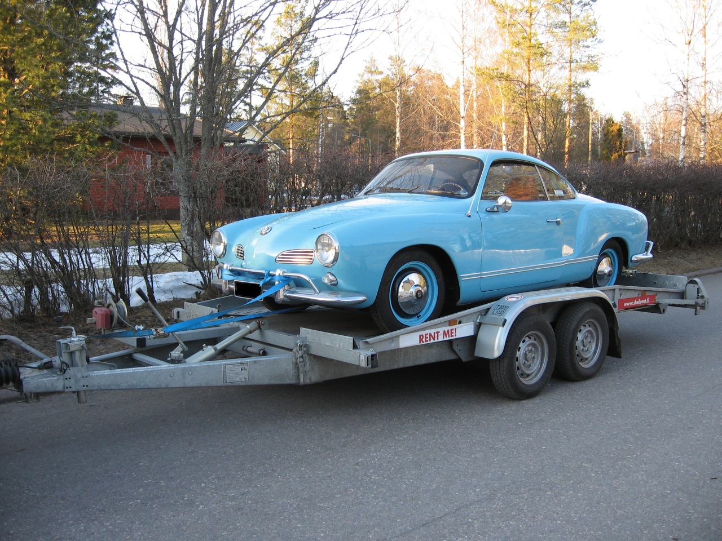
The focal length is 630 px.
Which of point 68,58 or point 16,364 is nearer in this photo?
point 16,364

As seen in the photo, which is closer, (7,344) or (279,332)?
(279,332)

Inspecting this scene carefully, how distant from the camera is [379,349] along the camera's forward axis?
4.45 meters

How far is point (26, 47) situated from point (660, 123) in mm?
53094

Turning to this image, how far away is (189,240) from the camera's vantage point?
8391 millimetres

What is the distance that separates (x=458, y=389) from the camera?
5.64 m

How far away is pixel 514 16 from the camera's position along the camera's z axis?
28000mm

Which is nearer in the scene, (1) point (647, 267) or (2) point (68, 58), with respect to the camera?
(2) point (68, 58)

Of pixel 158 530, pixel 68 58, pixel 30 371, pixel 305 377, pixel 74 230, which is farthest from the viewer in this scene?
pixel 68 58

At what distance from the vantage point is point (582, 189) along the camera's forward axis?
44.9ft

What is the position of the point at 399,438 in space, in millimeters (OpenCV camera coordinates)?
(276, 1197, 4477)

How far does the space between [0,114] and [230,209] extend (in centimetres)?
1004

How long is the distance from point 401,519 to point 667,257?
13.2 m

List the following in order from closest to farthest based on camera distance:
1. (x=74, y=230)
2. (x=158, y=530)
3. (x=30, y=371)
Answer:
(x=158, y=530) < (x=30, y=371) < (x=74, y=230)

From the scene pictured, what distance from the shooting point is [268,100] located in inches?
386

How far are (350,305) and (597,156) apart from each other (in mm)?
56984

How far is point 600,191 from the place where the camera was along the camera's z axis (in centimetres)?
1369

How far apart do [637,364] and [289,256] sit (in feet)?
12.9

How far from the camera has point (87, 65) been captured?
1049 centimetres

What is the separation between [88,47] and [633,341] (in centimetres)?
809

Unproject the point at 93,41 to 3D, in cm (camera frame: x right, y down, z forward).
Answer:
(-414, -354, 970)

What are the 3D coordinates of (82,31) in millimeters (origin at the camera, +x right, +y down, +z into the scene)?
(-4462, -3829, 10062)

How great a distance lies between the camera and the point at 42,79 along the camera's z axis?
14742 mm
